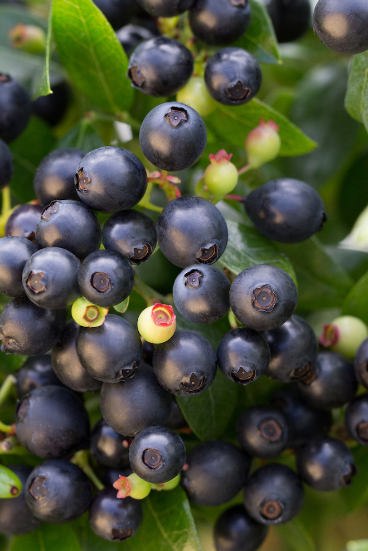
(1) Judging from the image, how far is the ripe blueberry @ x=191, y=231 from the green stem @ x=86, y=467? Give it in cm. Leave out the unit.
Solution: 5.3
(2) Judging from the image, how far is the glossy green leaf @ x=251, y=119 from the blueberry @ x=286, y=210? Give it in cm. Leave out the unit.
Solution: 2.5
(3) Give the true size of the pink tipped berry @ x=262, y=143 along its longest axis. Give it in cm. Leave out the unit.
Solution: 1.0
(4) Let's figure out how wide the pink tipped berry @ x=262, y=143 is. Give it in cm. Leave out the unit.
Solution: 0.7
(5) Teleop here, how wide is the ripe blueberry @ x=191, y=231 so I can set the jaws? Give it in cm. Leave out the unit.
Solution: 1.3
(6) How wide is the blueberry @ x=286, y=210, so I know how far to open the claw? Give it in cm. Leave out the unit.
Solution: 1.3
